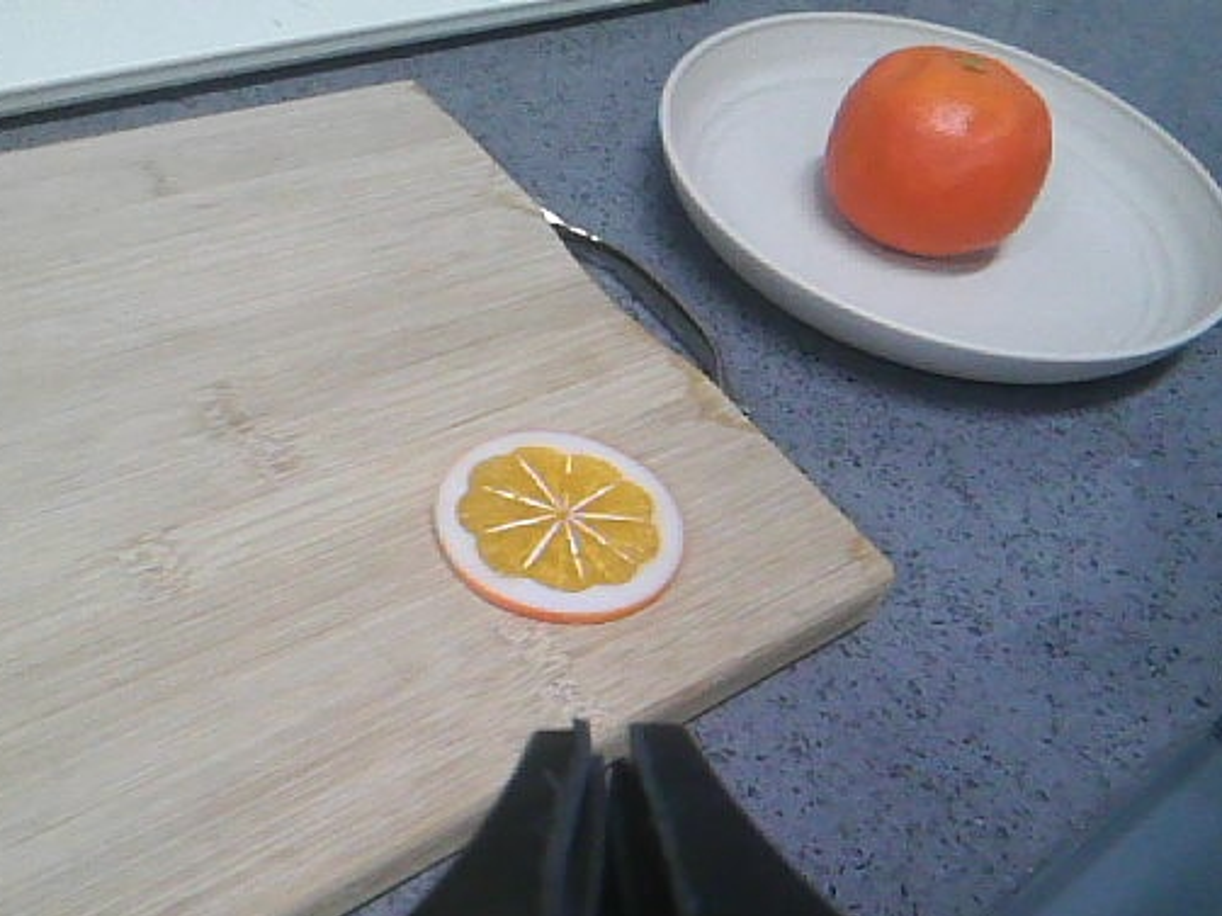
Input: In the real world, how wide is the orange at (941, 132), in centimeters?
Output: ~6.8 cm.
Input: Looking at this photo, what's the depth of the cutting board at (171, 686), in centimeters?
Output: ~23.8 cm.
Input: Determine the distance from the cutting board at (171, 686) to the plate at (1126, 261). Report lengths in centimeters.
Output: ~35.0 cm.
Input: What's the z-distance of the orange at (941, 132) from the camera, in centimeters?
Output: ~36.8 cm.
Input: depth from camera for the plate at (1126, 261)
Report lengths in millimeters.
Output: ~423 mm.
